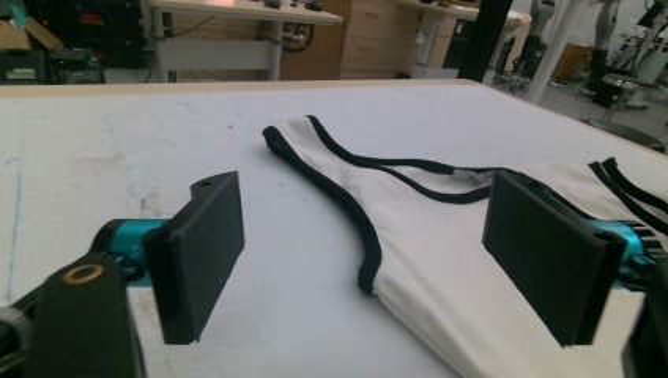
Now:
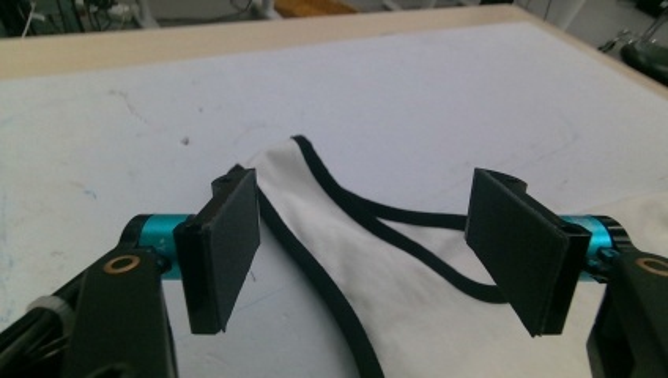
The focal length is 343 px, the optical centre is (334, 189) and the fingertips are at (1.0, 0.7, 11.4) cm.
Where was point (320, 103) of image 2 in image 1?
[323, 110]
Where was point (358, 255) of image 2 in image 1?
[351, 171]
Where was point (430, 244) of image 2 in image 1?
[401, 171]
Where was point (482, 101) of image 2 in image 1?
[443, 121]
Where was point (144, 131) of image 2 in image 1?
[201, 121]
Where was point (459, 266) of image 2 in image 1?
[421, 183]
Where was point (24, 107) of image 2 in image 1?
[124, 107]
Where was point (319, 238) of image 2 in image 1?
[324, 165]
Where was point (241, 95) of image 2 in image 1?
[267, 107]
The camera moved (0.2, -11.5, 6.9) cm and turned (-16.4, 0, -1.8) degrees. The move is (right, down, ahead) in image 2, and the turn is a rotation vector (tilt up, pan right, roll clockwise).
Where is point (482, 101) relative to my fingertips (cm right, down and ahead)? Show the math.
Match in image 1: (443, 121)
Lens distortion: small
With the camera's turn undone = (443, 121) rotated by (16.4, 0, 1.8) degrees = (458, 14)
Shift in y = 14 − 101 = -87 px
Pixels from centre = 14 − 189 = -175 px
Depth = (focal length × move down − pixels from centre × move ahead) / shift = (343 × (-11.5) − (-175) × 6.9) / (-87) = (-3944.5 − (-1207.5)) / (-87) = -2737 / (-87) = 31.5 cm
Right of the camera ≈ 13.7 cm
Down from the camera ≈ -8.1 cm
Offset = (right, down, depth) − fingertips = (13.7, -8.1, 31.5) − (1.0, 0.7, 11.4) = (12.7, -8.8, 20.1) cm
If I closed now, would that point be between the fingertips? no
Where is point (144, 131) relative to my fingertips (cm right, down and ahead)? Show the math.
Match in image 1: (201, 121)
Lens distortion: small
With the camera's turn undone = (201, 121) rotated by (16.4, 0, 1.8) degrees = (191, 5)
Shift in y = 5 − 131 = -126 px
Pixels from centre = 5 − 189 = -184 px
Depth = (focal length × move down − pixels from centre × move ahead) / shift = (343 × (-11.5) − (-184) × 6.9) / (-126) = (-3944.5 − (-1269.6)) / (-126) = -2674.9 / (-126) = 21.2 cm
Right of the camera = (x − centre x) × depth / focal length = (144 − 334) × 21.2 / 343 = -11.7 cm
Down from the camera = (y − centre y) × depth / focal length = (131 − 189) × 21.2 / 343 = -3.6 cm
Offset = (right, down, depth) − fingertips = (-11.7, -3.6, 21.2) − (1.0, 0.7, 11.4) = (-12.7, -4.3, 9.8) cm
If I closed now, would that point be between the fingertips? no
